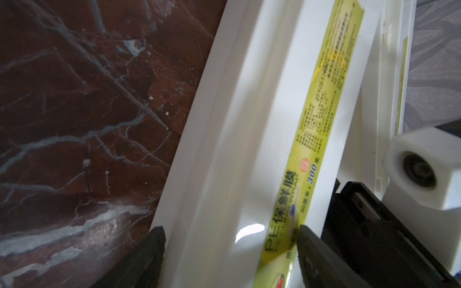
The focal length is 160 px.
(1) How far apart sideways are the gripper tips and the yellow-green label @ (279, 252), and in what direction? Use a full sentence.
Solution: The arm's lateral step to align the jaws with the yellow-green label @ (279, 252) is 2.8cm right.
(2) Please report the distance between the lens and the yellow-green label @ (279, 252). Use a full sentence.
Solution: The yellow-green label @ (279, 252) lies at roughly 9.2cm from the camera.
